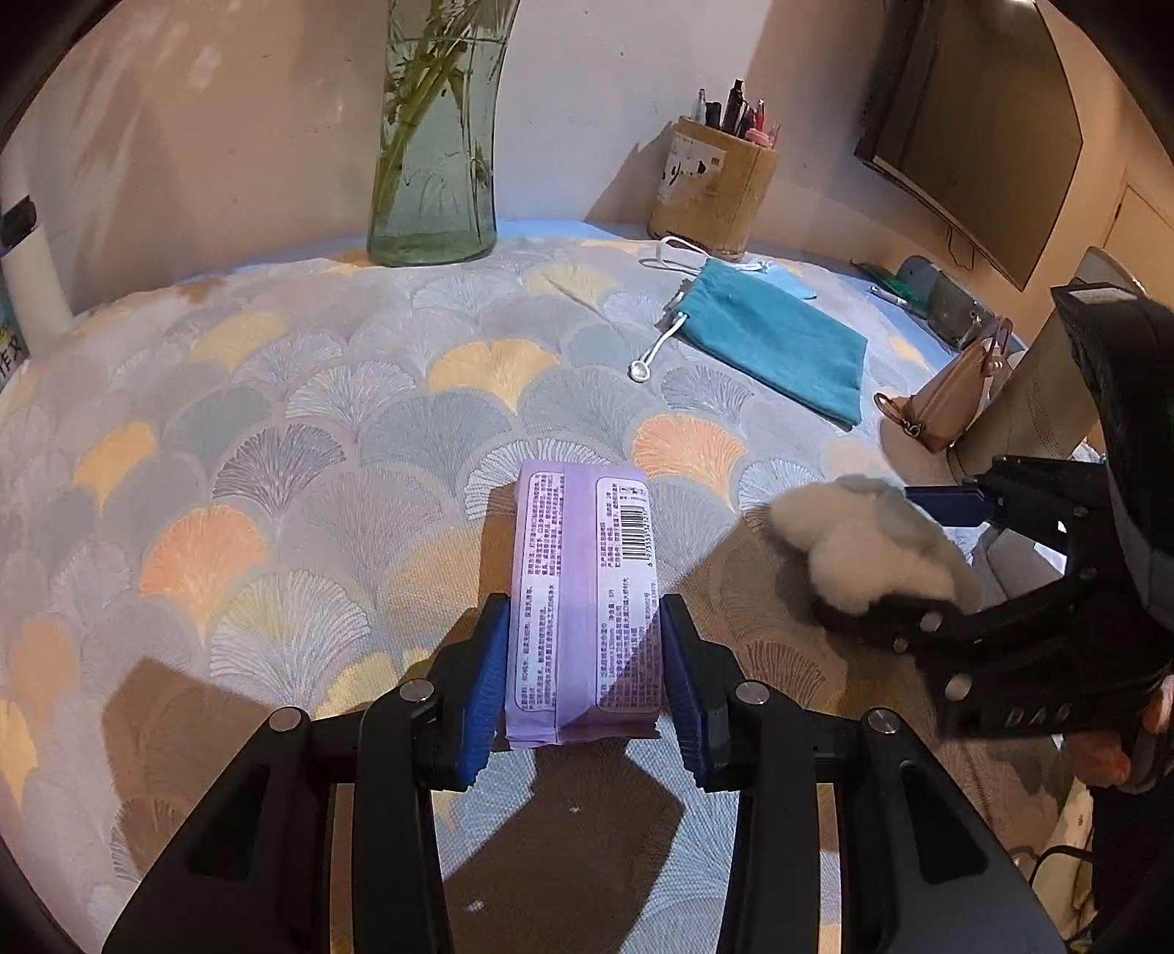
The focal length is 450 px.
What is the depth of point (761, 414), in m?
0.209
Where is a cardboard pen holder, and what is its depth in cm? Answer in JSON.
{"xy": [710, 183], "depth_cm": 29.1}
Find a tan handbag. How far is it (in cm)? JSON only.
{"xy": [954, 388], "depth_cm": 20.0}
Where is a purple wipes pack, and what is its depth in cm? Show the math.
Position in the image: (583, 593)
Edges: (511, 604), (658, 604)
Span in the image = 658 − 511 = 147 px
True span ≈ 3.8 cm
Depth = focal length × true span ÷ span in the image = 450 × 3.8 ÷ 147 = 11.6 cm
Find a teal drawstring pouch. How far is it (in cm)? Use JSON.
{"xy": [770, 349], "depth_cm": 24.6}
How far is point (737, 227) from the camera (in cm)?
31.9
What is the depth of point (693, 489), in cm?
16.9
